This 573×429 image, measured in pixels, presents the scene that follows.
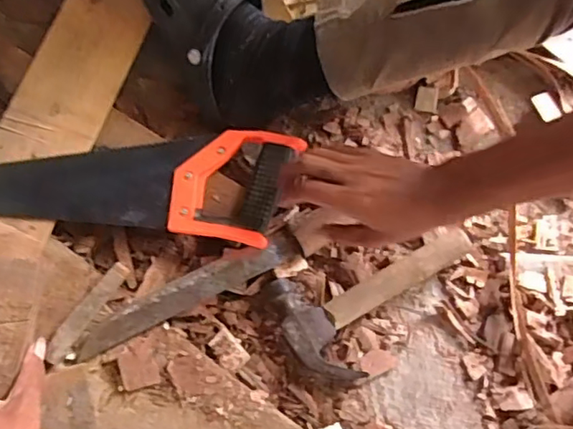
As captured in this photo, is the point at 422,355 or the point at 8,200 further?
the point at 422,355

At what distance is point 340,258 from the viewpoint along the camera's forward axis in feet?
2.02

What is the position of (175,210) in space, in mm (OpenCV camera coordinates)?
(-114, -5, 564)

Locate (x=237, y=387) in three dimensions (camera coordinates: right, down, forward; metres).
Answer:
(-0.049, 0.166, 0.551)

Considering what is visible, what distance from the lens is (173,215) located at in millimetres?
563

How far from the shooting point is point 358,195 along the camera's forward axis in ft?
1.64

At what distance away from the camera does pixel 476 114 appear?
0.68m

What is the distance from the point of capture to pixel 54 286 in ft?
1.80

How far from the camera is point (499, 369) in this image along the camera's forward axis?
2.020 feet

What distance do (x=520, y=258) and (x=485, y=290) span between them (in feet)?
0.18

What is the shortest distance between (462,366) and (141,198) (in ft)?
1.24

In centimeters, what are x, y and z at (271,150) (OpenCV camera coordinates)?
(-1.7, -6.8, 58.8)

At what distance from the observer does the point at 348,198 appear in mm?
503

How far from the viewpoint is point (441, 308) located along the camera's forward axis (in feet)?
2.05

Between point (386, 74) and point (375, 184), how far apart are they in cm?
11.8

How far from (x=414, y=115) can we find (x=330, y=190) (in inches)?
8.76

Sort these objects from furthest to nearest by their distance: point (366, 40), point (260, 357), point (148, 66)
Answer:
point (148, 66), point (260, 357), point (366, 40)

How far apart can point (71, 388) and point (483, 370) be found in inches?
16.17

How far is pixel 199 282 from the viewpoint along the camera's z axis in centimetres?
56.5

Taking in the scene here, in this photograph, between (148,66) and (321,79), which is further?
(148,66)

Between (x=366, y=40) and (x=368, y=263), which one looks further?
(x=368, y=263)

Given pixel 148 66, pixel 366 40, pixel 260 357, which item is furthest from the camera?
pixel 148 66

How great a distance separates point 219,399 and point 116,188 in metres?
0.24
